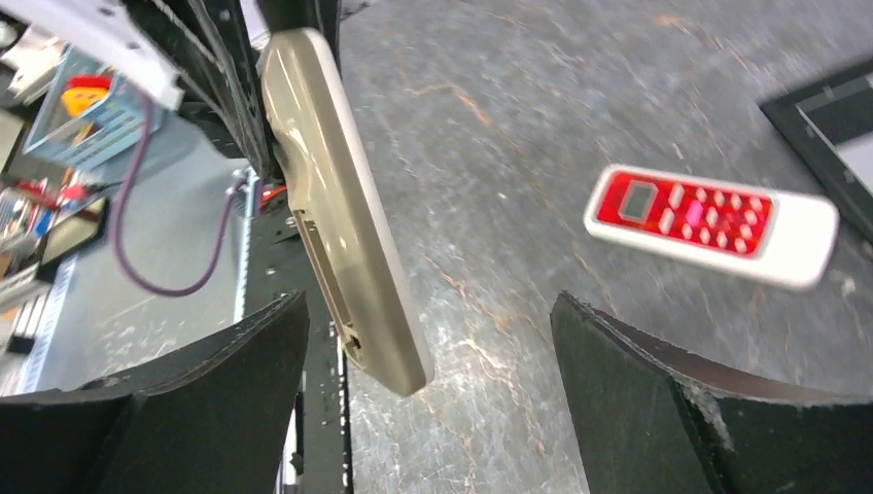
Q1. When you look at this picture and think about how far things are from the camera, which would you say is nearer, the small beige cover or the white remote control?
A1. small beige cover

Q2. Before I go further, how long is the small beige cover, in m? Number only.
A2. 0.124

Q3. Do you know how wide the white remote control is, in m? Number only.
A3. 0.056

Q4. From the white remote control seen at (x=756, y=232), how far is the small beige cover seen at (x=335, y=203), in m? Number only.
A4. 0.248

